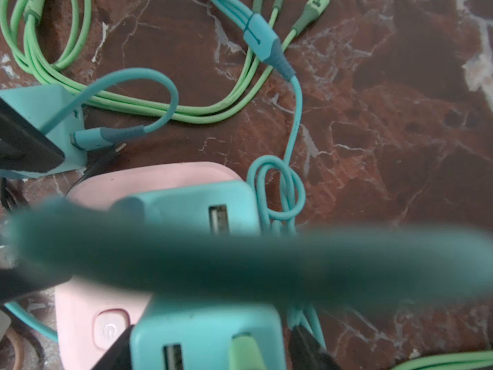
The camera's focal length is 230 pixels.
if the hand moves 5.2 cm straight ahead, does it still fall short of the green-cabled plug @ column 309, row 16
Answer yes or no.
Yes.

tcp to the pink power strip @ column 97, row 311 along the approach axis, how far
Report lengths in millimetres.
Looks like 14 mm.

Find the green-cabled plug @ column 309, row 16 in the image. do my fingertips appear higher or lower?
In the image, the fingertips appear lower than the green-cabled plug @ column 309, row 16.

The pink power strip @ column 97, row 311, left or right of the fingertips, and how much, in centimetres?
That's 5.1 cm left.

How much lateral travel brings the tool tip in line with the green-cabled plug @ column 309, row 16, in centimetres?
It's 6.4 cm right.

